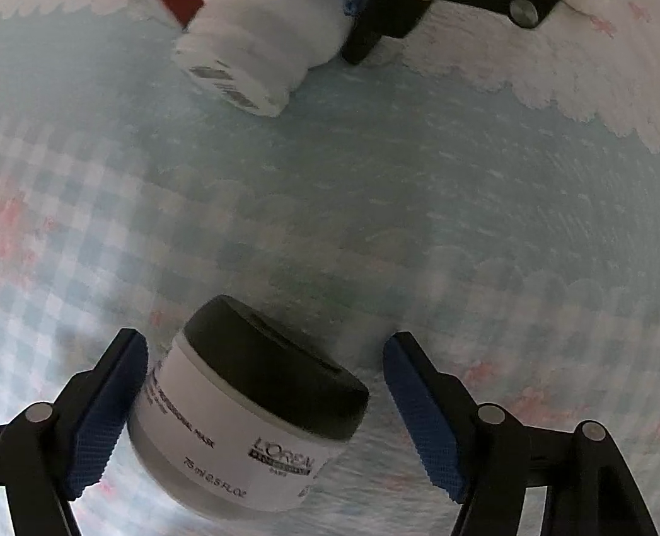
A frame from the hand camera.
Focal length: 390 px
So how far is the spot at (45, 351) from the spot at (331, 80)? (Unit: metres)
0.144 m
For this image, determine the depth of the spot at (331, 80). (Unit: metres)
0.122 m
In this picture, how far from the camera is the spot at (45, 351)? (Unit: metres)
0.115 m
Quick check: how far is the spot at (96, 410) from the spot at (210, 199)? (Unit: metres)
0.075 m
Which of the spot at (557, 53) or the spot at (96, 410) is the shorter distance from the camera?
the spot at (96, 410)
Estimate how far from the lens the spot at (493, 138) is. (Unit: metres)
0.119 m
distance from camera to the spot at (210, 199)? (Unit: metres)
0.119 m
